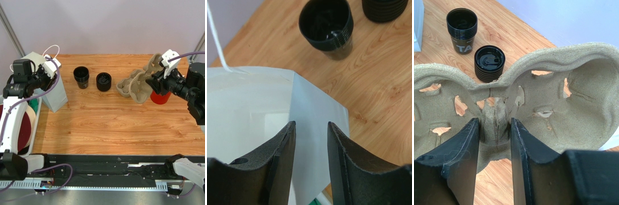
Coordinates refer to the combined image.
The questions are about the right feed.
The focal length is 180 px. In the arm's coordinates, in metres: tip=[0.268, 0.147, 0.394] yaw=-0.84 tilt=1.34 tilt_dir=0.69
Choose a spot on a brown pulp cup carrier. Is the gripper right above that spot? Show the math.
Brown pulp cup carrier: pixel (554, 98)
Where the gripper would land: (493, 122)
Error right in the image ≈ 0.060 m
Error up in the image ≈ 0.029 m
Image right, in the arm's axes = (cos(yaw), sin(yaw)) = (cos(-0.84), sin(-0.84)) = (0.667, -0.745)
Image up, in the arm's axes = (-sin(yaw), cos(yaw)) = (0.745, 0.667)
Move = error right × image right + error up × image up = 0.060 × (0.667, -0.745) + 0.029 × (0.745, 0.667) = (0.062, -0.025) m
New position = tip + move = (0.268, 0.147) + (0.062, -0.025) = (0.330, 0.122) m
Length of the move = √(0.062² + (-0.025)²) = 0.067 m
Lined up (within 0.02 m)? 0.067 ≥ 0.02, so no
